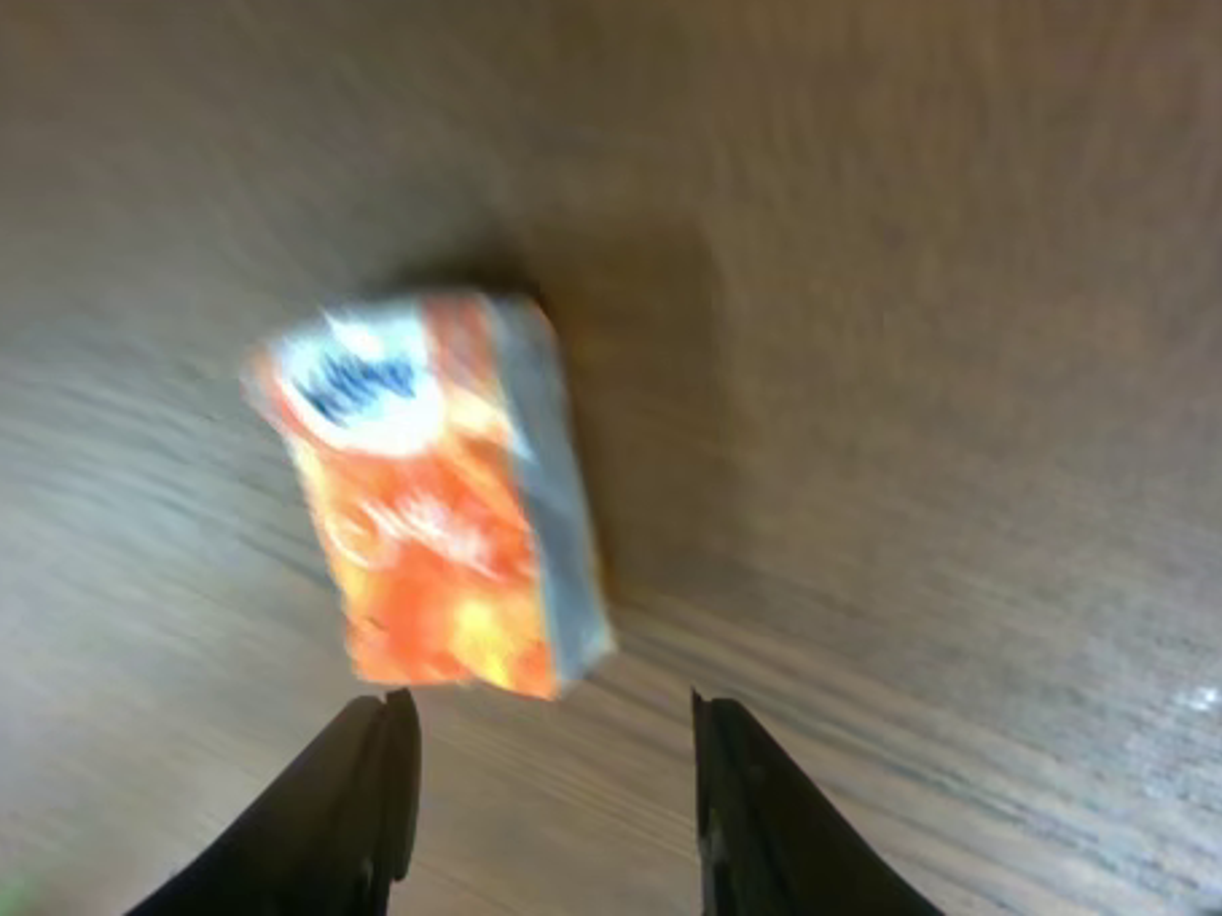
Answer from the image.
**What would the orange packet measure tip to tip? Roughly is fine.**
7 cm.

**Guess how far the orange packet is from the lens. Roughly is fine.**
14 cm.

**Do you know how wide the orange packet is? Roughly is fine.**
5 cm.

